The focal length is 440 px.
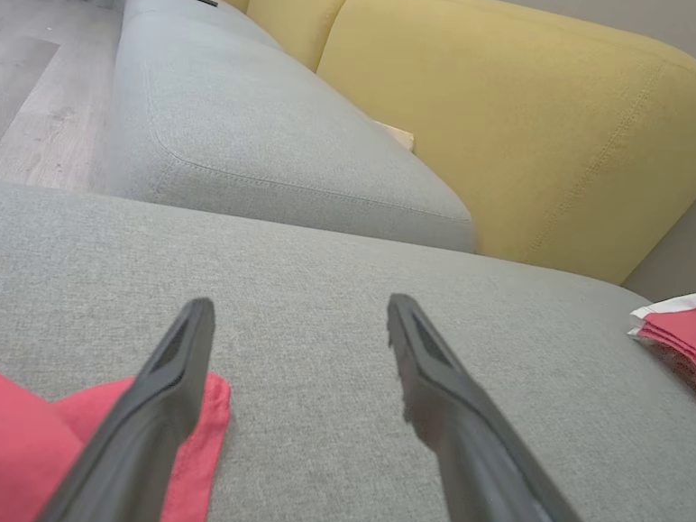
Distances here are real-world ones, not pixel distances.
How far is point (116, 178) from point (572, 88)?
2.286 feet

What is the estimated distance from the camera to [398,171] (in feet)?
2.405

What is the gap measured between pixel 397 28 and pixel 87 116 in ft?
3.112

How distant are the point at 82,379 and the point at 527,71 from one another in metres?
0.851

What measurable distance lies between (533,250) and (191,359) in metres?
0.767

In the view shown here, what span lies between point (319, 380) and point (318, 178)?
16.75 inches

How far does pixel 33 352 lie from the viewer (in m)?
0.166

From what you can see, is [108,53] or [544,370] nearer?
[544,370]

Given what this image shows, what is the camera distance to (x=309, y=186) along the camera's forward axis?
0.594m

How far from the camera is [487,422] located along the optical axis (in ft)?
0.246

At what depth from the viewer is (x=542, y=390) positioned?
29.4 cm

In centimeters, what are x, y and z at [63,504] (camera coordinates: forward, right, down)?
(5.3, -3.8, 3.3)

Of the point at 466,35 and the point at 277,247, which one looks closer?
the point at 277,247

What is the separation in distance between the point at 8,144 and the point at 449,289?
1135mm

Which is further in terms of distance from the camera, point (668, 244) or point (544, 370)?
point (668, 244)

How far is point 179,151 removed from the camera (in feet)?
1.713

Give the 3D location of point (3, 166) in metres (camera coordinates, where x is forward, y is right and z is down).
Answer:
(0.894, -0.767, -0.214)

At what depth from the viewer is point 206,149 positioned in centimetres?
53.6

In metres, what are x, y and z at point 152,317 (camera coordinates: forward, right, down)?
(0.210, -0.097, 0.028)

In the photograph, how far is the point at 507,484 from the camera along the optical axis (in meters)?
0.065

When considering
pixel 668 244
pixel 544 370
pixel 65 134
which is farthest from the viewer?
pixel 65 134

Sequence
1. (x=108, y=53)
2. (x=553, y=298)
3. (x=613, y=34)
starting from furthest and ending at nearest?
(x=108, y=53)
(x=613, y=34)
(x=553, y=298)

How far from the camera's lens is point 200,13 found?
139.4 cm
